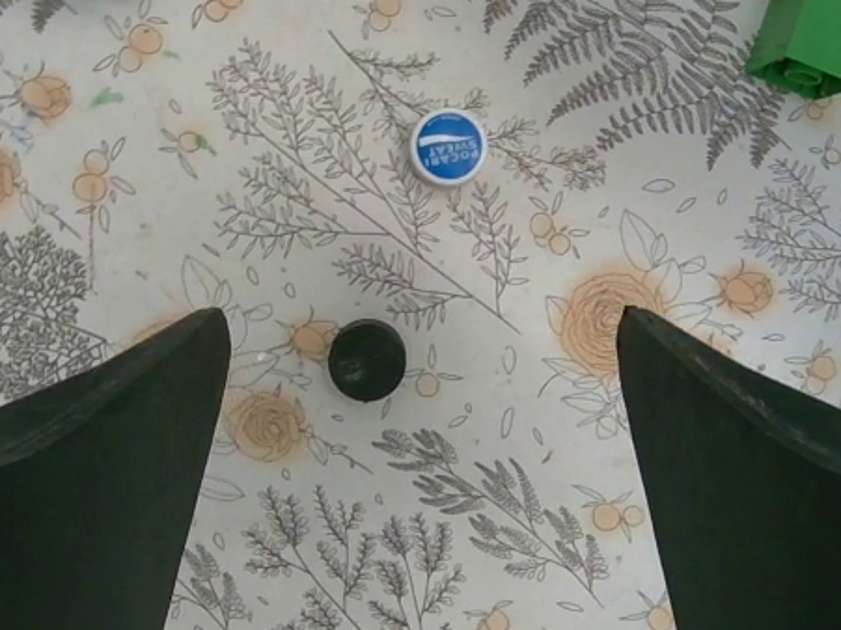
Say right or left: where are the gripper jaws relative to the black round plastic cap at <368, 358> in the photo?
Right
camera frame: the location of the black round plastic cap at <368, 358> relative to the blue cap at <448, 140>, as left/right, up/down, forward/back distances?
3.0 centimeters left, 8.1 centimeters down, 0.3 centimeters forward
